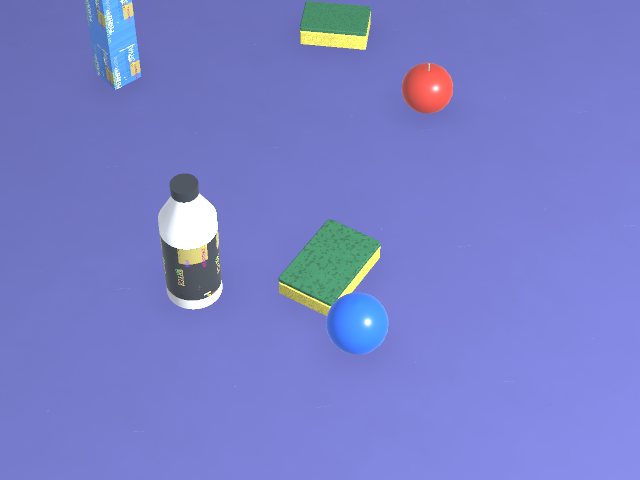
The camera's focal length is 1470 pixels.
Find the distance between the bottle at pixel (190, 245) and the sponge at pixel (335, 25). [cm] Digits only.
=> 48
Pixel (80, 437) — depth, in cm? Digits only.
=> 151
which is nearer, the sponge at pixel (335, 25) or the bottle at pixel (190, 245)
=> bottle
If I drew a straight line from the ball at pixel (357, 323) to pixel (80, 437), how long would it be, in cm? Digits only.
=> 31
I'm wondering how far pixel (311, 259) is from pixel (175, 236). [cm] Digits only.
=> 17
